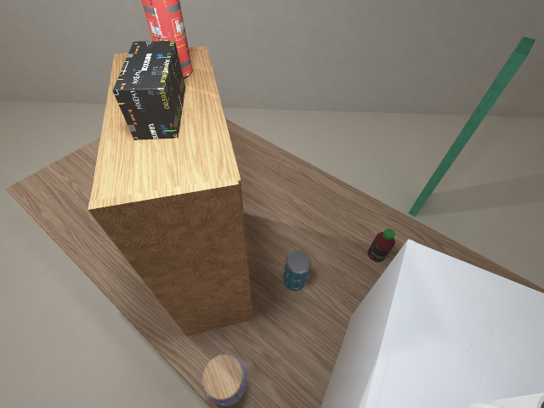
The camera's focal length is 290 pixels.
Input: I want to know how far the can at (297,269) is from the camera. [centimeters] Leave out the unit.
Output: 73.4
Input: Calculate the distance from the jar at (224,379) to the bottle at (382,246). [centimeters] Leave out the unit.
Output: 52.5
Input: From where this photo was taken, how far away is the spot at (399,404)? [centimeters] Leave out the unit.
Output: 34.0
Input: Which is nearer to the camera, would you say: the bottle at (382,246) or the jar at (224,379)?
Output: jar
